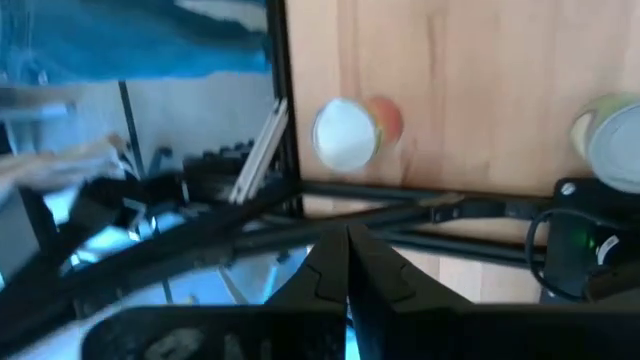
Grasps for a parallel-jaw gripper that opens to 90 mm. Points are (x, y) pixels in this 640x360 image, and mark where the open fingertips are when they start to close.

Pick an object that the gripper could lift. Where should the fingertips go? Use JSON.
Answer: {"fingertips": [[340, 89], [369, 172]]}

